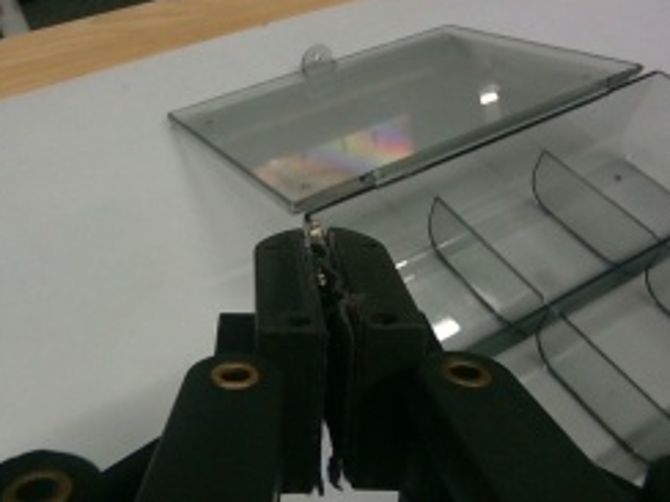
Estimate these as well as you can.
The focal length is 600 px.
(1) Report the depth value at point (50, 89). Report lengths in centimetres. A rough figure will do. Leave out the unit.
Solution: 30
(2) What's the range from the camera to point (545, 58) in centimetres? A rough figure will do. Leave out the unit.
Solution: 32
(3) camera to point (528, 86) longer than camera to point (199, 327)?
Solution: yes
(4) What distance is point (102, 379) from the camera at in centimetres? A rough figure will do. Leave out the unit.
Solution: 20
